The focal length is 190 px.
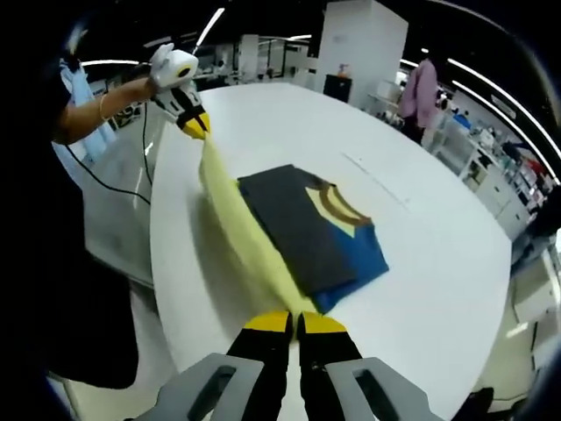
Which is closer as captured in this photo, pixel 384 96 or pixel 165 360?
pixel 165 360

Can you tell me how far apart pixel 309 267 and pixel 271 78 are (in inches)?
229.32

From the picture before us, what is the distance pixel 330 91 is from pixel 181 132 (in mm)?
2491

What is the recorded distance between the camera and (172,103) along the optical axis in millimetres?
213

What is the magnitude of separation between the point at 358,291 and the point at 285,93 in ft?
4.534

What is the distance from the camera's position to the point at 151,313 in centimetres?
23.2

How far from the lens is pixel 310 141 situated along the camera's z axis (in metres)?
0.575

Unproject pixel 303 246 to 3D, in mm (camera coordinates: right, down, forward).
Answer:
(21, 34, 305)

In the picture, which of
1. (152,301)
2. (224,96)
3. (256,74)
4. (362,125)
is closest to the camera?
(152,301)

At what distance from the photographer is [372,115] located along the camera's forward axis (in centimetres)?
239.6

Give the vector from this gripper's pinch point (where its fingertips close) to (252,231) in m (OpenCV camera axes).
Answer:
(-0.046, -0.049, 0.038)

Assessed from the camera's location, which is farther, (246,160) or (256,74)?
(256,74)

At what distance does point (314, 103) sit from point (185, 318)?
1218 millimetres

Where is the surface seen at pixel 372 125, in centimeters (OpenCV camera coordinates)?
(42.7, -52.5, 81.3)

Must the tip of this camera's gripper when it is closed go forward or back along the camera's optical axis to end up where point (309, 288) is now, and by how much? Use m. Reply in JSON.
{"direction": "forward", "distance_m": 0.130}

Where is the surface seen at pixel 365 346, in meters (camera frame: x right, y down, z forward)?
(0.108, 0.175, 0.211)

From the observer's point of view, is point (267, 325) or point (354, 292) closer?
point (267, 325)

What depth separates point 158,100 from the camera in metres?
0.193

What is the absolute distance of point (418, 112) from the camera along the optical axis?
1.173 metres

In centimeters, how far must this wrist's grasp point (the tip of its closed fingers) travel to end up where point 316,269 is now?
15.5

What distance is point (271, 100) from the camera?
93.8cm

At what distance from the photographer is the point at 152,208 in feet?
1.127

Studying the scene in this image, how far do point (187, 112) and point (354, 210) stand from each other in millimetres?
377

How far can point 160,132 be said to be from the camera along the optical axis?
600 millimetres

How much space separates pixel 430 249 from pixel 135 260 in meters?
0.595

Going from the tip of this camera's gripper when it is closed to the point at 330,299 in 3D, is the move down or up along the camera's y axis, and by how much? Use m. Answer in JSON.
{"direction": "down", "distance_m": 0.054}

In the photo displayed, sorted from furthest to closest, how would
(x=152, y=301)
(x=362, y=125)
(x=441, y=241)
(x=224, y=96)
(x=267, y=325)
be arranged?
(x=224, y=96), (x=362, y=125), (x=441, y=241), (x=152, y=301), (x=267, y=325)
